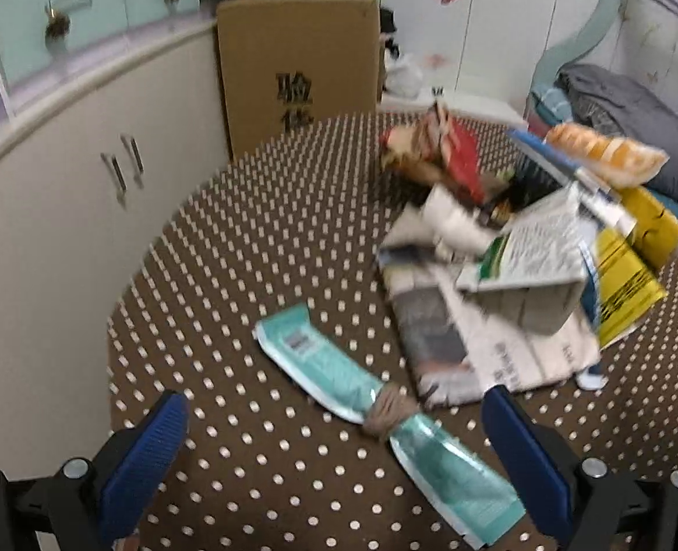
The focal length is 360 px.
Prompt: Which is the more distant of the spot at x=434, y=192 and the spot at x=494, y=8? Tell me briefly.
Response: the spot at x=494, y=8

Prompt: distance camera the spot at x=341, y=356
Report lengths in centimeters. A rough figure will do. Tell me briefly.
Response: Maybe 17 cm.

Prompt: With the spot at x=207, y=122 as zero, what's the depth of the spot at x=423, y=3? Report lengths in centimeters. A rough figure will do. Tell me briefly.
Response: Approximately 31 cm.

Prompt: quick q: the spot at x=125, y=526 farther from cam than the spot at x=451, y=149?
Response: No

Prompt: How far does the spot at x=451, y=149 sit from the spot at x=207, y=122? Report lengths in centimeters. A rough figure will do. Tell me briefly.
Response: Just about 89 cm.

